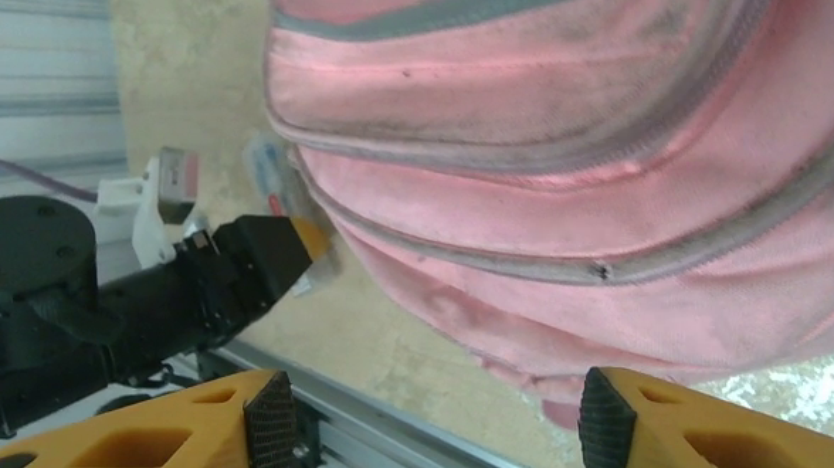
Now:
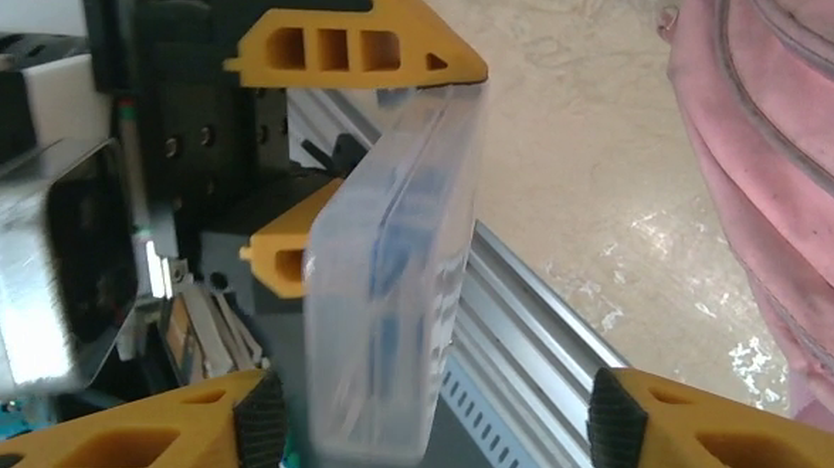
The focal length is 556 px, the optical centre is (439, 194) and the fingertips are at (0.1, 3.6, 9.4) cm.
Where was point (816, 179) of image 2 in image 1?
[378, 235]
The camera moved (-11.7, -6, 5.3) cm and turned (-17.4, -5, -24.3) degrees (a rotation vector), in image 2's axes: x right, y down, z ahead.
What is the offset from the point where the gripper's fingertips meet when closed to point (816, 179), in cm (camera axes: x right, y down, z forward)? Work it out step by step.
In image 1: (378, 235)
Lens distortion: small
Without the rotation = (378, 235) rotated by (17.4, 5, 24.3) degrees = (449, 50)
Parallax in x = 449 - 816 = -367 px
Pixels from centre = 449 - 439 = 10 px
Depth = (focal length * move right - pixels from centre * move ahead) / parallax = (556 * (-11.7) - 10 * 5.3) / (-367) = (-6505.2 - 53) / (-367) = -6558.2 / (-367) = 17.9 cm
Right of the camera ~ 12.3 cm
Down from the camera ~ -0.5 cm
From the fingertips = (right, down, depth) - fingertips = (12.3, -0.5, 17.9) - (0.1, 3.6, 9.4) = (12.2, -4.1, 8.5) cm
If I closed now, would that point be between the fingertips? no
